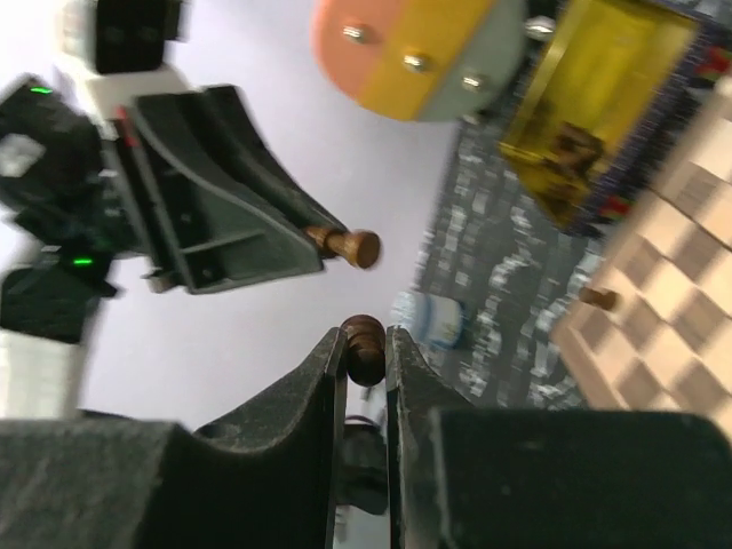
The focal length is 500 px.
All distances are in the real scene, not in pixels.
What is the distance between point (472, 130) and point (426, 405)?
67.2 centimetres

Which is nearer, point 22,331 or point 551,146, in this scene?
point 22,331

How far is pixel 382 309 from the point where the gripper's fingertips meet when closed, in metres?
0.72

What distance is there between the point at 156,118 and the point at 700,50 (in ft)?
1.05

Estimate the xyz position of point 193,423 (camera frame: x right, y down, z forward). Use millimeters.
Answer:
(-286, 249, 837)

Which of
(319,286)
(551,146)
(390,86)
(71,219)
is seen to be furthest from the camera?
(319,286)

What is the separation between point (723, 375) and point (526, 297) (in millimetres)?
241

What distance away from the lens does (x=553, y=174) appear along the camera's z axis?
471 mm

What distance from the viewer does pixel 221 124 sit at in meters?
0.26

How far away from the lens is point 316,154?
778 millimetres

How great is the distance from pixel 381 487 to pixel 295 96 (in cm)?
55.7

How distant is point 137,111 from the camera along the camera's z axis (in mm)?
237

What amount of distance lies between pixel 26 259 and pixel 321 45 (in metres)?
0.39

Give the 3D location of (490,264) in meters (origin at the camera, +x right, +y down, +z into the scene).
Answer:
(0.148, -0.011, 0.583)

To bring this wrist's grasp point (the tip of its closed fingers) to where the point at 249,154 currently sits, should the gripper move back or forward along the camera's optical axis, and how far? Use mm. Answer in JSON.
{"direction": "forward", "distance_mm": 109}

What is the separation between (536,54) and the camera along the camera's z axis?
1.877 feet

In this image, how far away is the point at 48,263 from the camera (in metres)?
0.32

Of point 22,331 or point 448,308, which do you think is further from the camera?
point 448,308

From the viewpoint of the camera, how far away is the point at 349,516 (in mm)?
742

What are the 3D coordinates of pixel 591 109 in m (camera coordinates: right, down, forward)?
(0.213, -0.156, 0.457)

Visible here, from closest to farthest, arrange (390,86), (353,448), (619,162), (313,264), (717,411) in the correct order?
(313,264)
(717,411)
(619,162)
(353,448)
(390,86)

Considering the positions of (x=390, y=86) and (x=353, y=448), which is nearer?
(x=353, y=448)

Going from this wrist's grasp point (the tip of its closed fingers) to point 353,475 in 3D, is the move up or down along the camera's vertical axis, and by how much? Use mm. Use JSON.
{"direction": "down", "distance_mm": 192}

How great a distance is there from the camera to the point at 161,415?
82.1 centimetres

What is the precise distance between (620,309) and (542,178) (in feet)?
0.57

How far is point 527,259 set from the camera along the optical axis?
509 mm

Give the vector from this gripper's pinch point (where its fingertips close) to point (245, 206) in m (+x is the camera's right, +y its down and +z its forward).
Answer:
(-0.056, -0.051, 0.083)
